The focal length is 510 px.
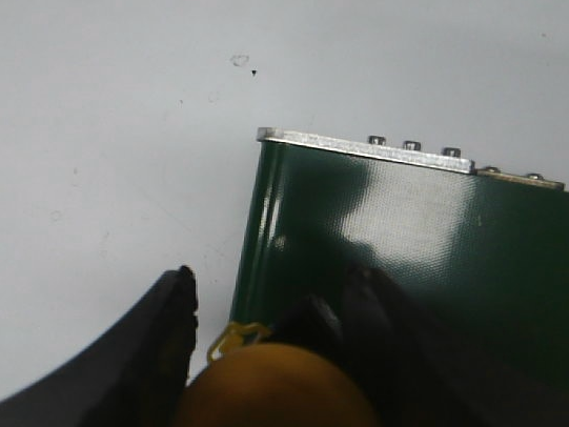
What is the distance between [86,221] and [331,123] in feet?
0.46

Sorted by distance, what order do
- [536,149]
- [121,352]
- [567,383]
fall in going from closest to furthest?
[121,352]
[567,383]
[536,149]

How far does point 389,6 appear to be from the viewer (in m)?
0.26

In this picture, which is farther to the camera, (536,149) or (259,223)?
(536,149)

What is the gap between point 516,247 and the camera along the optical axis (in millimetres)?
192

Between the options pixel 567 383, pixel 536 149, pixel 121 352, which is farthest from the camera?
pixel 536 149

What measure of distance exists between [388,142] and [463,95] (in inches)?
1.72

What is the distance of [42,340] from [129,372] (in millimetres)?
224

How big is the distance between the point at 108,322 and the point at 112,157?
0.285 feet

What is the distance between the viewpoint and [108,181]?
27.2cm

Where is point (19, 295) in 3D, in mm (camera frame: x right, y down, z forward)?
(-141, 43, 275)

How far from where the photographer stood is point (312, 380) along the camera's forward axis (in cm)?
10.4

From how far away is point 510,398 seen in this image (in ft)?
0.24

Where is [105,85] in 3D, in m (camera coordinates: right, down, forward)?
(-0.096, -0.069, 0.272)

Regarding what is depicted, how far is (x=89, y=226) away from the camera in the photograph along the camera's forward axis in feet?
0.89

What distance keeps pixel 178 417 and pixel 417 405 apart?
4.6 cm

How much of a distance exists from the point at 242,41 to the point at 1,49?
133 millimetres

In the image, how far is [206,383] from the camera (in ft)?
0.35

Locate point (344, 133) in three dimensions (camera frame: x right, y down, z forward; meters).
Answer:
(0.031, -0.041, 0.265)

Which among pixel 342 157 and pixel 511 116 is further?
pixel 511 116

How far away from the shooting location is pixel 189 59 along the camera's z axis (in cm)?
27.0

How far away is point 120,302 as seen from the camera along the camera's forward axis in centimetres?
27.2
